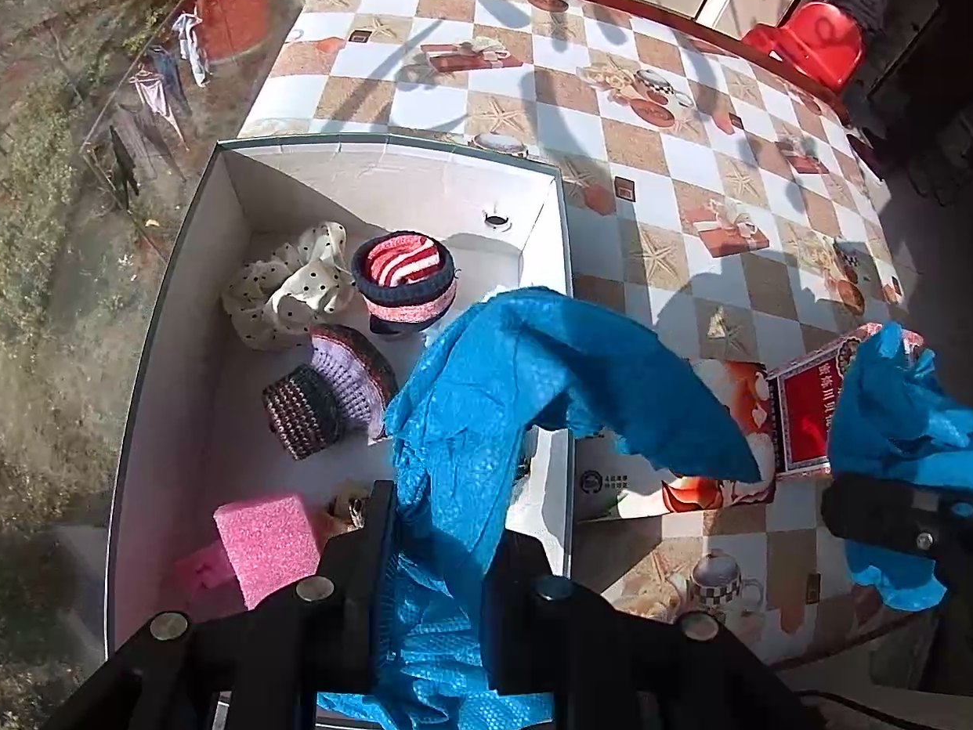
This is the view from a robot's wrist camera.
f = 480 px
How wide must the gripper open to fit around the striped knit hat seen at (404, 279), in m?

0.055m

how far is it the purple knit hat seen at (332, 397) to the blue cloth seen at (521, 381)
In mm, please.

185mm

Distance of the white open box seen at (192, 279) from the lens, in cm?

24.0cm

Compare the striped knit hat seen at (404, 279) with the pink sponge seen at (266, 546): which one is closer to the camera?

the pink sponge

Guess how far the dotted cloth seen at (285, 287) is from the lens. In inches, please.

10.1in

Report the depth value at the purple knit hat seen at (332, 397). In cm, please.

25.2cm

